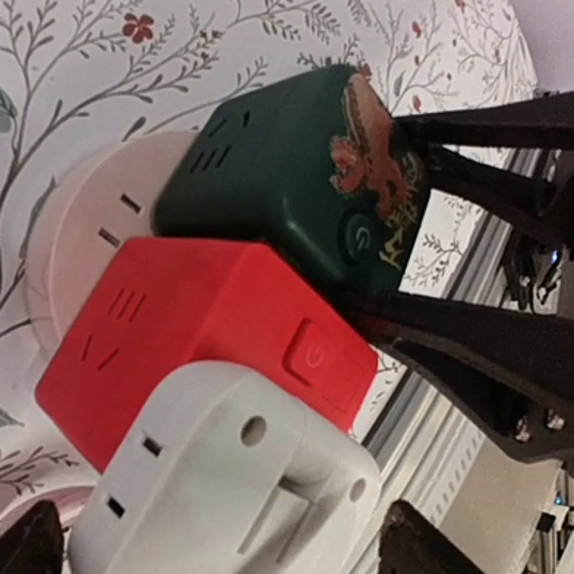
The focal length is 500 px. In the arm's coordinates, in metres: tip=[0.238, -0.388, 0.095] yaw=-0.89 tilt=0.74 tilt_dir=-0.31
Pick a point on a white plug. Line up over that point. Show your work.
White plug: at (226, 516)
Spot straight below the gripper: (222, 532)
Gap right in the picture ≈ -0.007 m
Gap up in the picture ≈ 0.011 m
Picture right, in the arm's axes = (cos(yaw), sin(yaw)) = (cos(-0.89), sin(-0.89)) = (0.629, -0.777)
Picture up, in the arm's axes = (-sin(yaw), cos(yaw)) = (0.777, 0.629)
Move = gap right × picture right + gap up × picture up = -0.007 × (0.629, -0.777) + 0.011 × (0.777, 0.629) = (0.004, 0.012) m
Target = tip + move = (0.238, -0.388) + (0.004, 0.012) = (0.242, -0.376) m
Distance to move = √(0.004² + 0.012²) = 0.013 m
Already lined up (within 0.02 m)? 0.013 < 0.02, so yes
